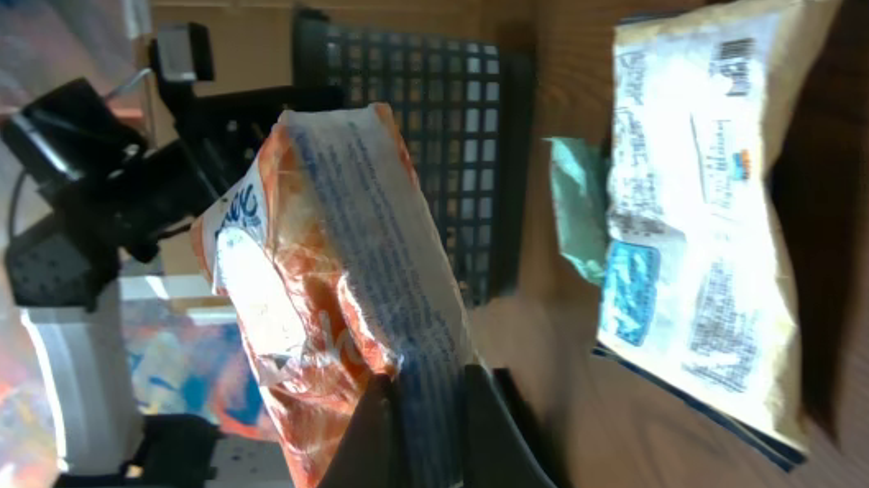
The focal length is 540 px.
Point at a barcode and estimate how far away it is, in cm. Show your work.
Pixel: (736, 50)
Opposite edges: (730, 96), (735, 40)
Span in the image = √((735 - 730)² + (96 - 40)²) = 56 px
True span ≈ 2.4 cm
Depth = focal length · true span / span in the image = 540 · 2.4 / 56 = 23.1 cm
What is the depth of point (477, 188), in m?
0.653
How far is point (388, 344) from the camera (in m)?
0.091
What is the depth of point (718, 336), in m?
0.259
